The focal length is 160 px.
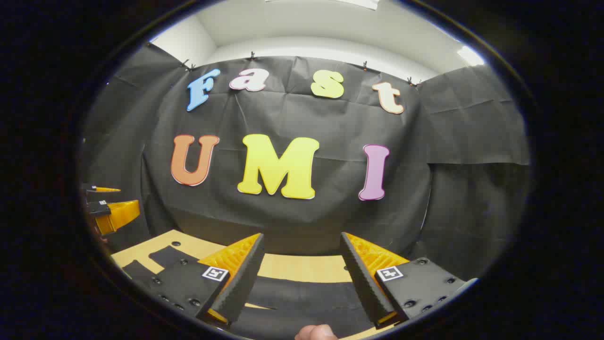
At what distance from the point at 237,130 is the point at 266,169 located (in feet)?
0.897

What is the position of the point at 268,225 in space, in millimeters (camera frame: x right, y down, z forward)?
(-166, 283, 672)

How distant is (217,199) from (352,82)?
110.0 centimetres

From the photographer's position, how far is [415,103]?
2.445 feet

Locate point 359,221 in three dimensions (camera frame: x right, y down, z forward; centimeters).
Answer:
(29.3, 27.9, 71.1)

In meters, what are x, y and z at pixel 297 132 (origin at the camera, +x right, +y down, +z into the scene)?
(-0.026, -0.224, 0.703)

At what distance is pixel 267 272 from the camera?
51.4 centimetres

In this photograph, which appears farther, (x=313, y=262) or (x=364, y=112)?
(x=364, y=112)

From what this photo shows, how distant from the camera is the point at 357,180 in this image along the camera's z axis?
708mm

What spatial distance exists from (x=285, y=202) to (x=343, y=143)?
429 millimetres

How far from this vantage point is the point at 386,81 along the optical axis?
768 millimetres

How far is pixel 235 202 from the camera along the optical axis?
652 mm

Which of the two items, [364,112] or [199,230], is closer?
[199,230]

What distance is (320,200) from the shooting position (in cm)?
69.3

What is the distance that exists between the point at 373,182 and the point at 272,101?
705 mm

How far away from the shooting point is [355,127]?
0.733 m

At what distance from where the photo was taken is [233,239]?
0.661m

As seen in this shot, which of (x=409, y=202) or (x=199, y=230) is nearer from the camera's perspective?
(x=199, y=230)

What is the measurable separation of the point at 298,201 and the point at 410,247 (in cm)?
87.1

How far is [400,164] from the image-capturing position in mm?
721

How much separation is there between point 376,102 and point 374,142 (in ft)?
1.054
